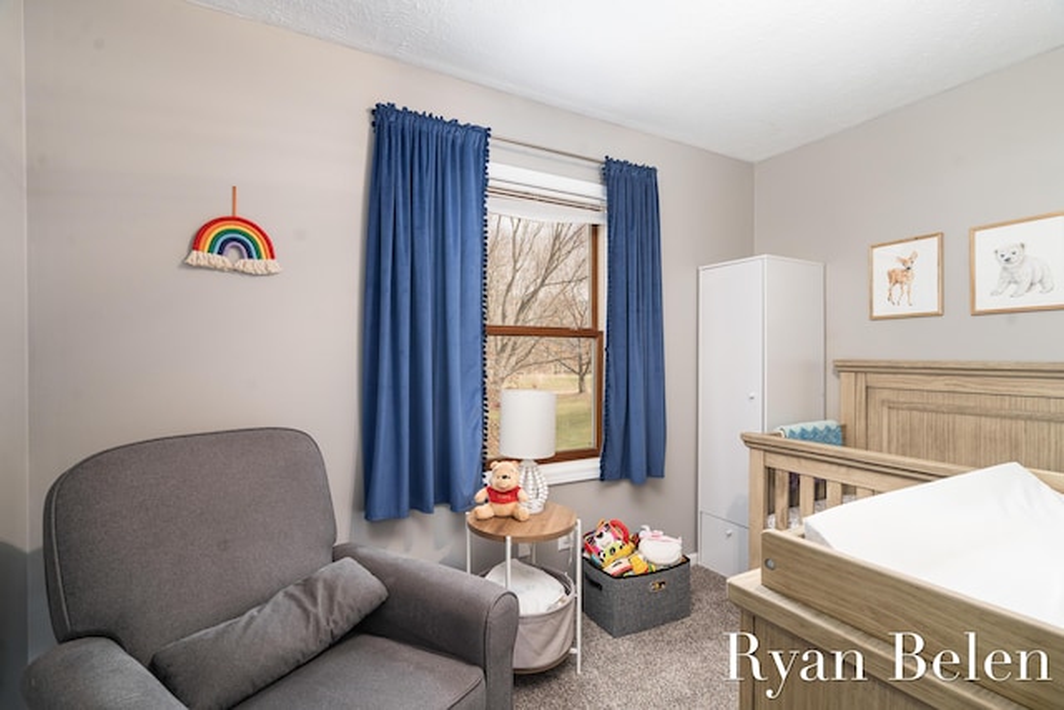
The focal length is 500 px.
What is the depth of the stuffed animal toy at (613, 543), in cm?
244.7
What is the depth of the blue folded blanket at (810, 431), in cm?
262.8
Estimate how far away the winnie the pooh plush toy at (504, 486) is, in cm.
204.1
